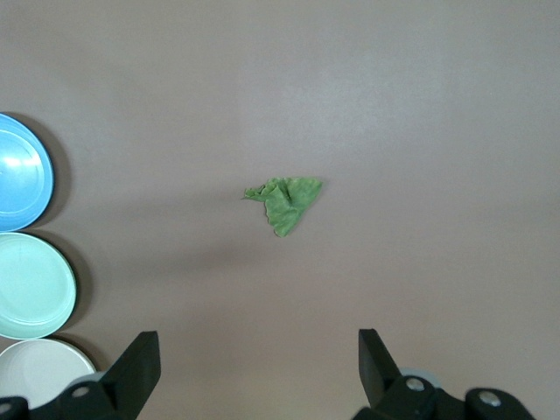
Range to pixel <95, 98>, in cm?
55.0cm.
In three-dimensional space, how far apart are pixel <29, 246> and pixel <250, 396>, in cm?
48.6cm.
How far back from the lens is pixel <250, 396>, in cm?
64.5cm.
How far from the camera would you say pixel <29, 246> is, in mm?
585mm.
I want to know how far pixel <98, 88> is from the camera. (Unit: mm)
547mm.
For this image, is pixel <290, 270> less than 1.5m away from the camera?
Yes.
